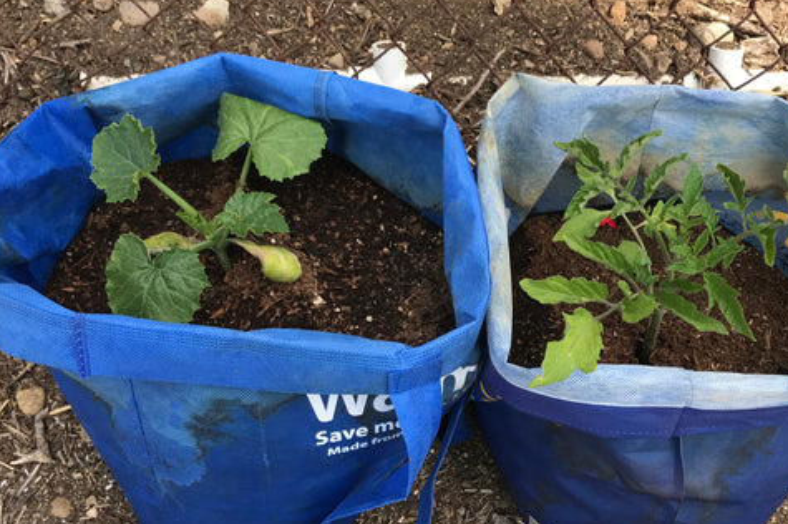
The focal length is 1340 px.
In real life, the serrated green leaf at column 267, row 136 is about nine centimetres long.
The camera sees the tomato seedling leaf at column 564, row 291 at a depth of one hundred centimetres.
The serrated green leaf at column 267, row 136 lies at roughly one hundred twelve centimetres from the camera.
